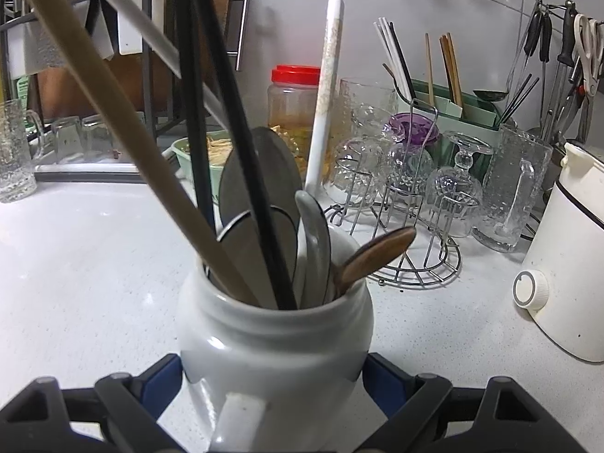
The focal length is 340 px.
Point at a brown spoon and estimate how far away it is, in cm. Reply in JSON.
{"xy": [372, 257], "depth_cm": 9.4}
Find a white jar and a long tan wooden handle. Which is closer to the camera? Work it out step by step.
White jar: at (271, 378), depth ≈ 9.8 cm
Long tan wooden handle: at (99, 85), depth ≈ 5.0 cm
Compare the depths: 5.0 < 9.8
Answer: long tan wooden handle
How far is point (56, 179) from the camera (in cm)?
47.8
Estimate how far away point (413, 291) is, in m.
0.310
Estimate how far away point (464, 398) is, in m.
0.077
